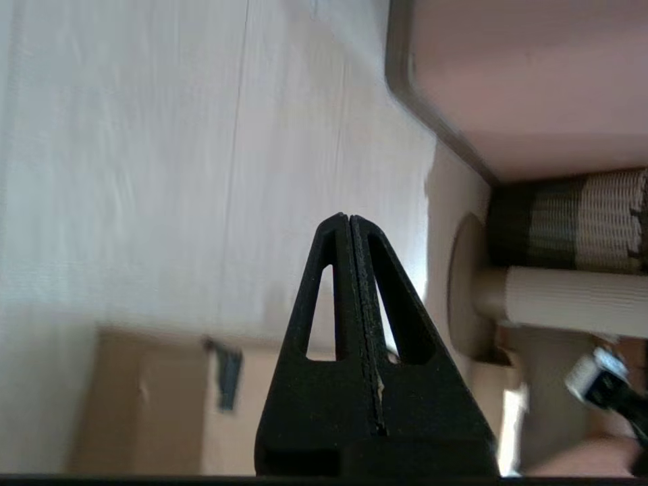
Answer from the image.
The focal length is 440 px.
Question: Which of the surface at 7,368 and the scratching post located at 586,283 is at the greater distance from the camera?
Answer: the scratching post located at 586,283

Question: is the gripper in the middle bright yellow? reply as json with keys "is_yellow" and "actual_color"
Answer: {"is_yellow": false, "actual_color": "black"}

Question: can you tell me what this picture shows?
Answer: it's a blurry view past a closed black gripper, with a pale wood-look surface, some brown cardboard-like stuff at the bottom, and a striped woven roll and a ribbed cylinder on the right.

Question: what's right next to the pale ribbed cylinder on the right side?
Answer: a rolled-up woven thing with dark and beige stripes is right next to it.

